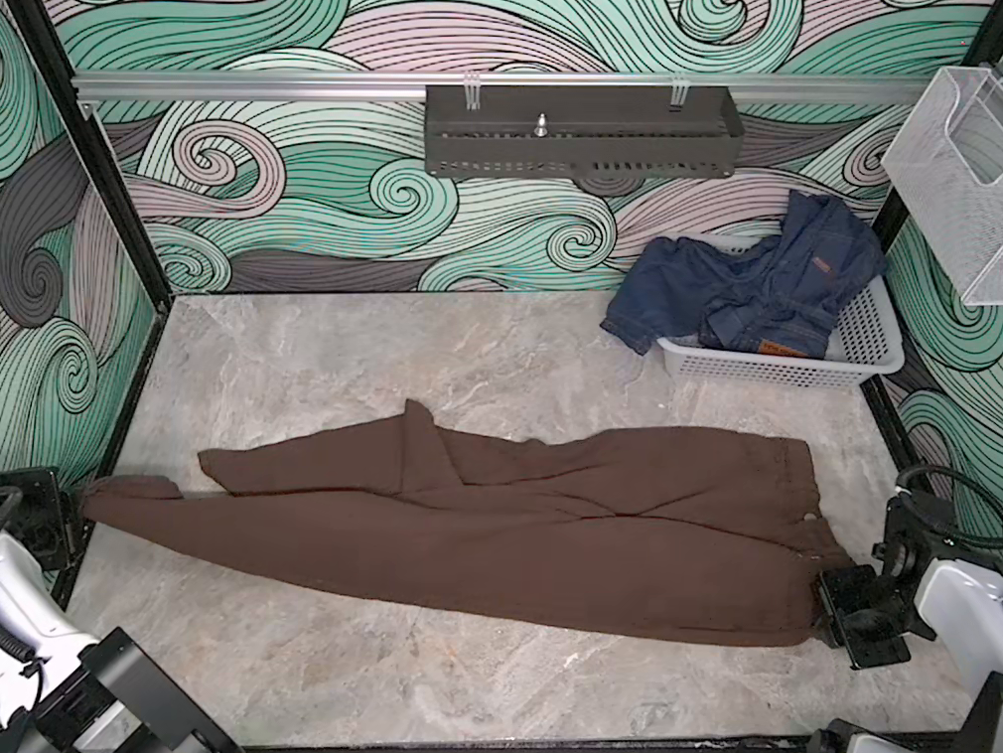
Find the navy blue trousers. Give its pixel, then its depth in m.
(780, 294), 1.161 m
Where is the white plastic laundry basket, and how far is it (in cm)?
(868, 340), 110.5 cm
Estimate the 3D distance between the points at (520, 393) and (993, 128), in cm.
70.3
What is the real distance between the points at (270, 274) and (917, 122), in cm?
100.6
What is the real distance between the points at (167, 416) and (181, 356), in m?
0.12
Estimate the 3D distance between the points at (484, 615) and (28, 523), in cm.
50.4
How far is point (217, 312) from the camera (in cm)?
123.0
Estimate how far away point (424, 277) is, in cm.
127.0
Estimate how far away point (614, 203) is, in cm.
116.9
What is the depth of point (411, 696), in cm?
82.7
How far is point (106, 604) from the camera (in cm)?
89.6
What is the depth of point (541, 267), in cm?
125.4
